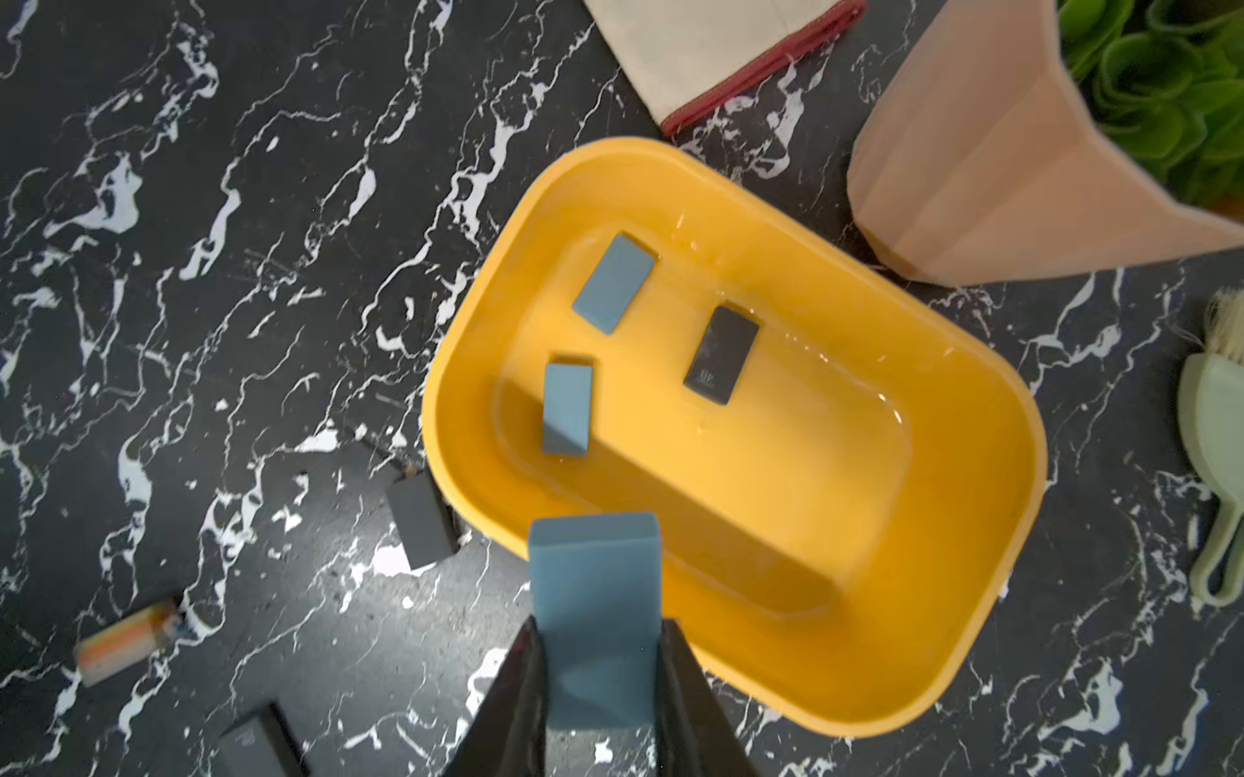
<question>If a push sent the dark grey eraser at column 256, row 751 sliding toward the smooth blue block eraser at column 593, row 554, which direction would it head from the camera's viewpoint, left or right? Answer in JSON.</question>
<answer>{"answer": "right"}</answer>
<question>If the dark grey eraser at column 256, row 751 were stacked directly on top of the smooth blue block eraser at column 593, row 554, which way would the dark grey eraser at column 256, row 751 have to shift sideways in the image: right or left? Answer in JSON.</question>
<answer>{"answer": "right"}</answer>
